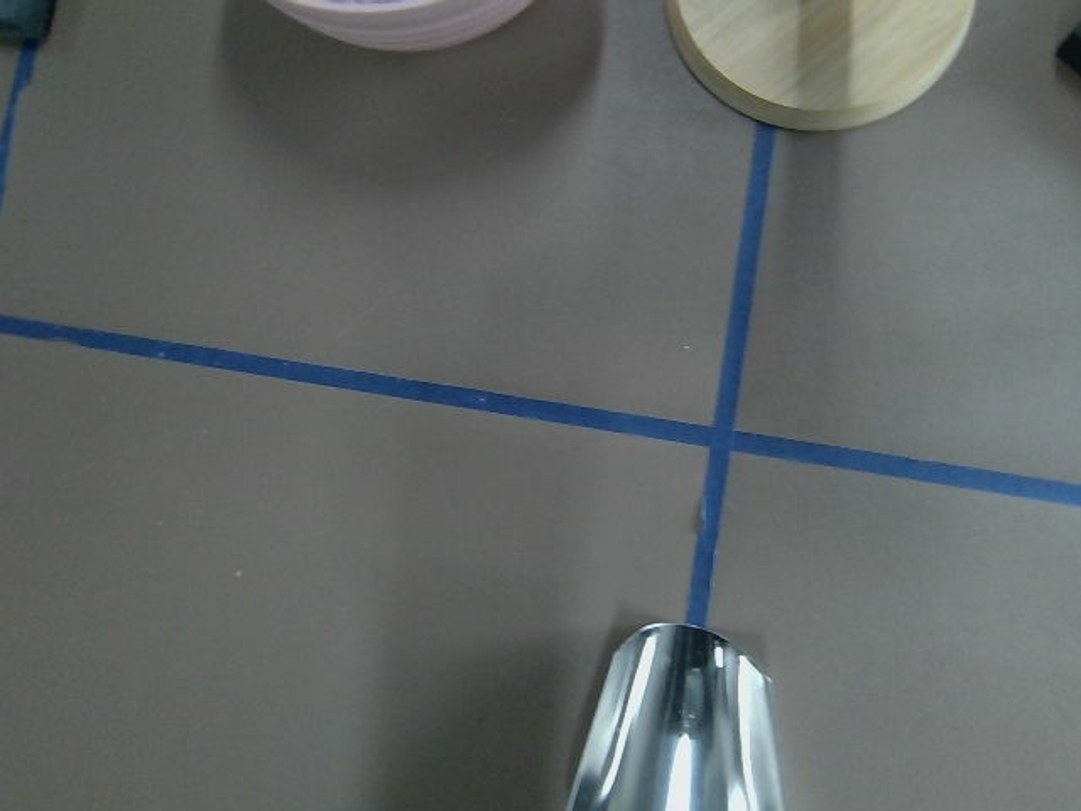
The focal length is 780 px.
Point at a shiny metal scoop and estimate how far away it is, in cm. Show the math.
Position in the image: (681, 734)
Opposite edges: (595, 717), (771, 717)
Size in pixels = 771 − 595 = 176 px
True size ≈ 8.0 cm
Depth = focal length × true size / size in pixels = 780 × 8.0 / 176 = 35.5 cm
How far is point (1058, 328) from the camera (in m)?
0.370
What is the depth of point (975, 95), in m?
0.384
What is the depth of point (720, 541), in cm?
37.3
